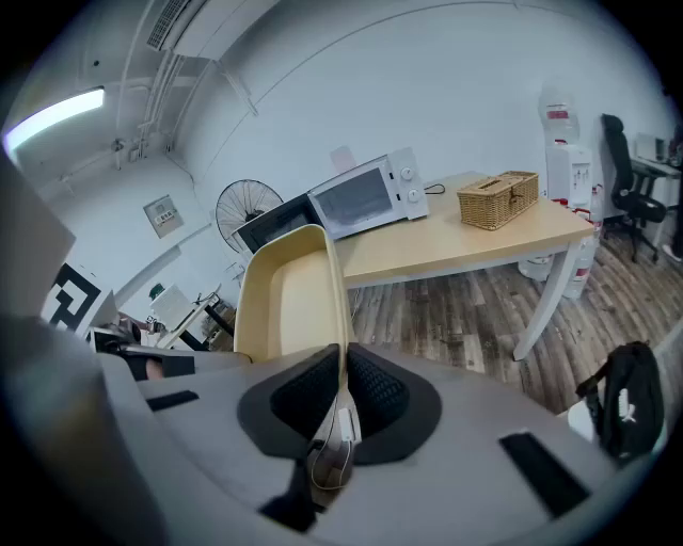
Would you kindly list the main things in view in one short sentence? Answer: I can see a microwave, a wicker basket, a table, a fan, a tray-like container, an office chair, water bottles and a black backpack.
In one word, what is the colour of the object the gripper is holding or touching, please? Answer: Beige
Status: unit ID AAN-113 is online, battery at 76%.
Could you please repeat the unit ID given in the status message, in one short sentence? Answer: The unit ID is AAN-113.
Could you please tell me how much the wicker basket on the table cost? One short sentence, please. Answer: I'm sorry, but I can't tell the basket's price from a photo.
Camera distance of point (x=312, y=244)? Answer: 0.200 m.
